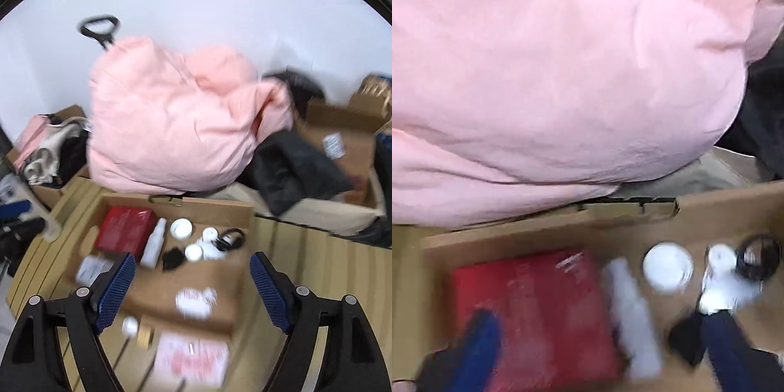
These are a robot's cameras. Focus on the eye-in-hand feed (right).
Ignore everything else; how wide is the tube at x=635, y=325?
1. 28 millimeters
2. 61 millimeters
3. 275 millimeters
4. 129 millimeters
1.
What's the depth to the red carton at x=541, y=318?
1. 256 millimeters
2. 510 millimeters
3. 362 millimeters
1.
